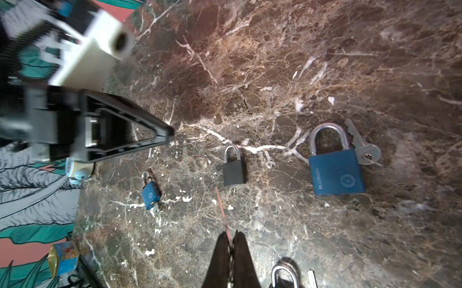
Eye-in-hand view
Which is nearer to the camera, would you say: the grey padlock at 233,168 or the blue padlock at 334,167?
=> Should be the blue padlock.
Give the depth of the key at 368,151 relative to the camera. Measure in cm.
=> Looks like 13.9 cm.
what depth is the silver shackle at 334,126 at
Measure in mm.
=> Estimated at 149 mm.
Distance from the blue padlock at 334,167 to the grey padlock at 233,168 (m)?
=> 0.107 m
